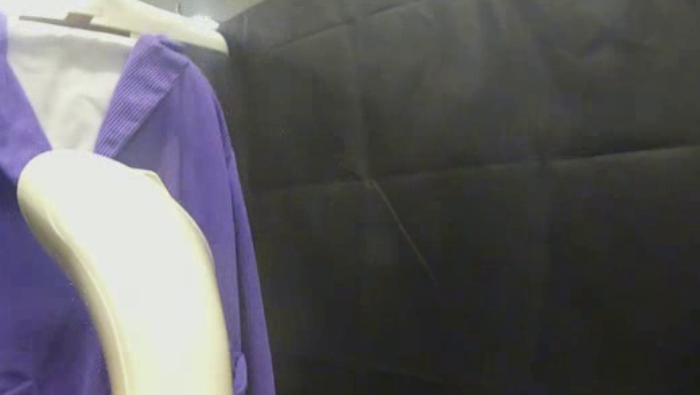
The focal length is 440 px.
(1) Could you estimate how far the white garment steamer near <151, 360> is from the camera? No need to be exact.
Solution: 0.10 meters
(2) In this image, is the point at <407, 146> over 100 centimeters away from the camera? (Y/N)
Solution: N
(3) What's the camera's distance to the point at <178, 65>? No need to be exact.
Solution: 0.39 meters
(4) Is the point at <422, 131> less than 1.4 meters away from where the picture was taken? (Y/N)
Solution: Y
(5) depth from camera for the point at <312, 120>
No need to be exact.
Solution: 0.93 meters
